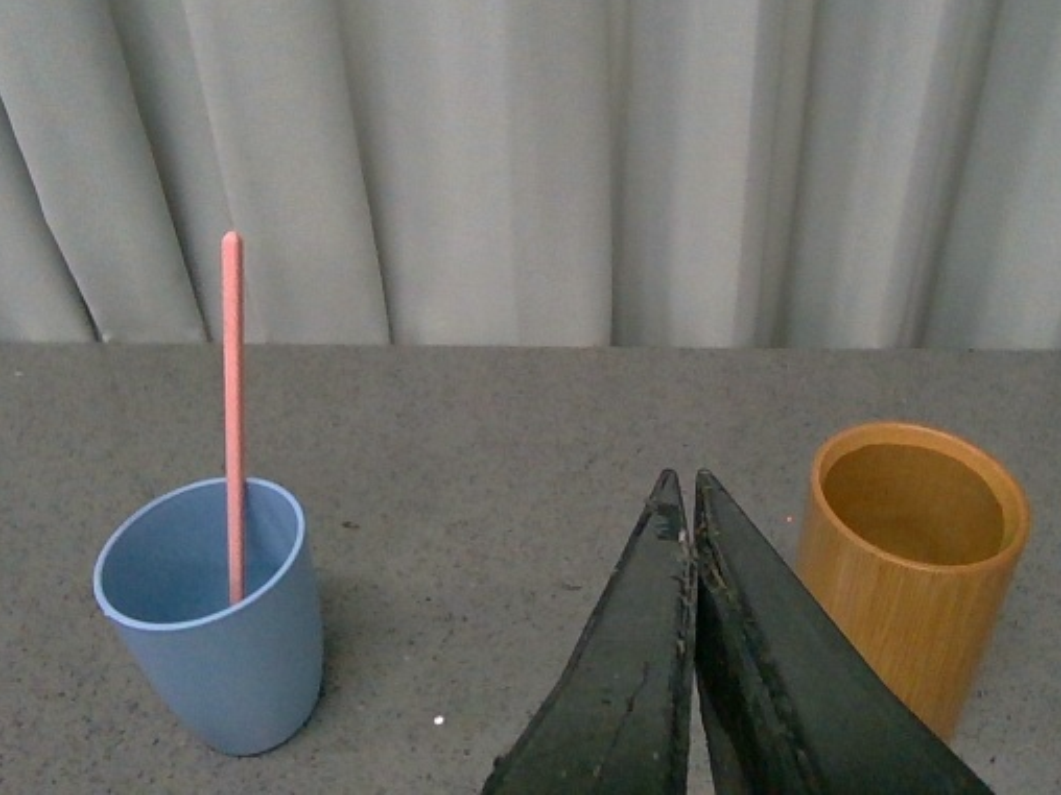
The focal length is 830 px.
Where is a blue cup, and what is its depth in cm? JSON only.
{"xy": [234, 670], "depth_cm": 31.5}
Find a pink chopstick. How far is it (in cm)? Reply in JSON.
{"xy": [230, 251], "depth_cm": 32.8}
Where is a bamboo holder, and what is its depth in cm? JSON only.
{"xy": [917, 522], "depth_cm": 36.3}
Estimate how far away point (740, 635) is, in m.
0.073
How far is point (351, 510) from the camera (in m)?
0.489
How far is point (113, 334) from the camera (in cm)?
64.2
